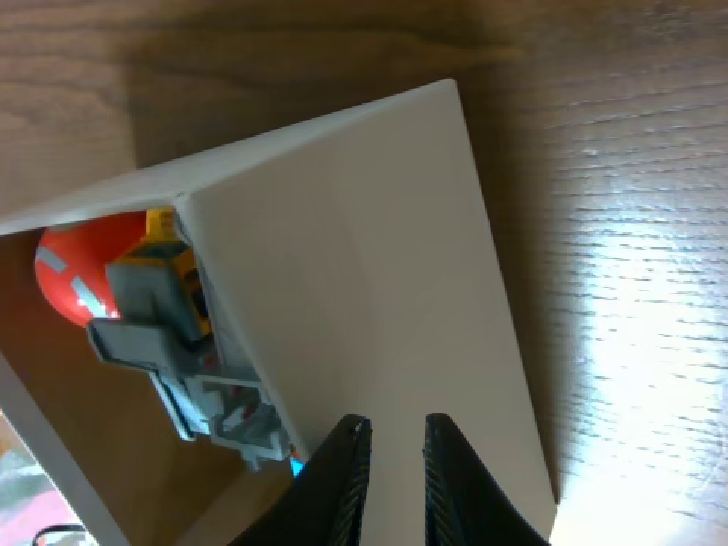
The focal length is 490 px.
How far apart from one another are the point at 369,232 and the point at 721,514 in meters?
0.169

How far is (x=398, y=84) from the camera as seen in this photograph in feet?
0.520

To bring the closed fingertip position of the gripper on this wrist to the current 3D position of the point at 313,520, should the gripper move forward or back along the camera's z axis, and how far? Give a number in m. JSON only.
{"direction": "back", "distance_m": 0.034}

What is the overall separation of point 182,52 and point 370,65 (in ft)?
0.294

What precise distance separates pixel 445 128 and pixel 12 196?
344mm

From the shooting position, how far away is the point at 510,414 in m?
0.171

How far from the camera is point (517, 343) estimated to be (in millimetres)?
181

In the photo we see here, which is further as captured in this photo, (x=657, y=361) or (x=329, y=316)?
(x=657, y=361)

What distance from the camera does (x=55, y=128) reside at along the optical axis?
11.15 inches

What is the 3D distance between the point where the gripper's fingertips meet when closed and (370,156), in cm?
6.2

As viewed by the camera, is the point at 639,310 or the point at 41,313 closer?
the point at 639,310

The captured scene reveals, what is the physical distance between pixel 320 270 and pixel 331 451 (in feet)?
0.113

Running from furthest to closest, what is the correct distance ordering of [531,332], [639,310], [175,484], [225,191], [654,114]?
[175,484]
[531,332]
[639,310]
[654,114]
[225,191]

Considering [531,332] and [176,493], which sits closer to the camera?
[531,332]

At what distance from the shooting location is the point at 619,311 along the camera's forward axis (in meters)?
0.154

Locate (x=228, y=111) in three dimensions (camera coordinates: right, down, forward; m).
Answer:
(-0.055, -0.066, 0.205)

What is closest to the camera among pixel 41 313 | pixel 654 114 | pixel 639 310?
pixel 654 114

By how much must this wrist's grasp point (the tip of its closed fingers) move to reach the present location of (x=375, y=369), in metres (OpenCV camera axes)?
(-0.003, -0.013, 0.016)

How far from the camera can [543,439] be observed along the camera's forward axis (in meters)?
0.196

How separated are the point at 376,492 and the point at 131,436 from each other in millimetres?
157

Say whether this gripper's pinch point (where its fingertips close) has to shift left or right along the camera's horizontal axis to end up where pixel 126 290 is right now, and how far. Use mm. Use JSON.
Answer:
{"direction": "left", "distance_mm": 71}

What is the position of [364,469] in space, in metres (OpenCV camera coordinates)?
(0.000, 0.035, 0.087)

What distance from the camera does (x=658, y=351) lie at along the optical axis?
0.152 meters

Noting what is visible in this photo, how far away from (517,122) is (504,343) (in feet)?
0.240

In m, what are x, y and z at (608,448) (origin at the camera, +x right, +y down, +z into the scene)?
(0.093, 0.067, 0.181)

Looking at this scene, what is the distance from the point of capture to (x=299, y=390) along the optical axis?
9.3 centimetres

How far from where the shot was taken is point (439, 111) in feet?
0.438
